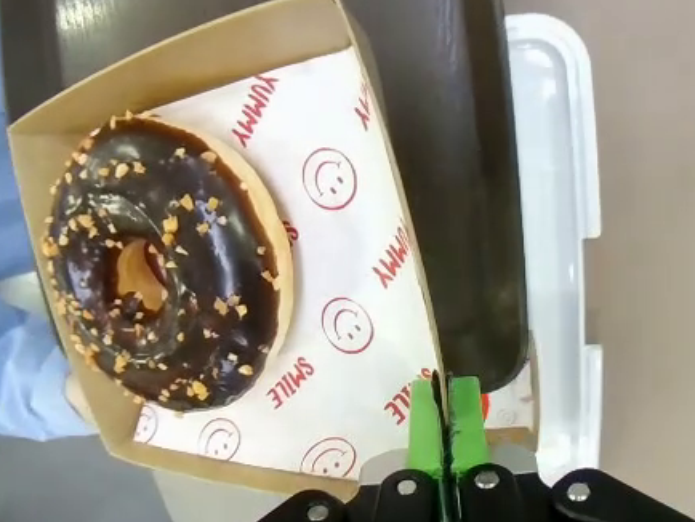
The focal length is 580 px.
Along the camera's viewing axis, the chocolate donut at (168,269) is 153 mm out.
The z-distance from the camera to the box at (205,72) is 159 mm.
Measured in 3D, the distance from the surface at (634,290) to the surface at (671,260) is 42 mm.
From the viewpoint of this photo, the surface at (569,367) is 488 mm away.
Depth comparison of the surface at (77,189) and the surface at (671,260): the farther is the surface at (671,260).
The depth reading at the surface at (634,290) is 461 mm.
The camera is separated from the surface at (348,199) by 157 mm.
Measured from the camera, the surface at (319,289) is 166 mm away.
